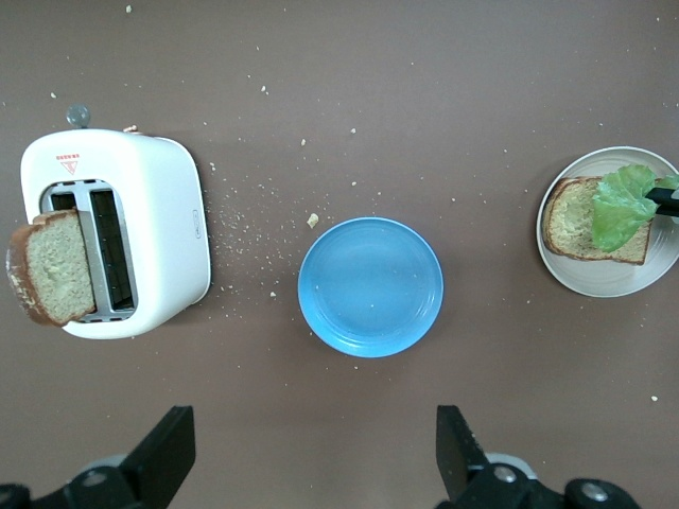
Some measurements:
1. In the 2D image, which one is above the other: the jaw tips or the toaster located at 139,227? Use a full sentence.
In the 2D image, the toaster located at 139,227 is above the jaw tips.
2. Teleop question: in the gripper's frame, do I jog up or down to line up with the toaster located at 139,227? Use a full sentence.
To aim directly at the toaster located at 139,227, the end effector must shift, in its own frame, up.
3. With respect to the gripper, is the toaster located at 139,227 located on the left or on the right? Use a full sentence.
With respect to the fingers, the toaster located at 139,227 is located on the left.
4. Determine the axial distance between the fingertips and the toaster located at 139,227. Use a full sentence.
Moving straight along its axis, the tool tip reaches the level of the toaster located at 139,227 after 26.3 centimetres.
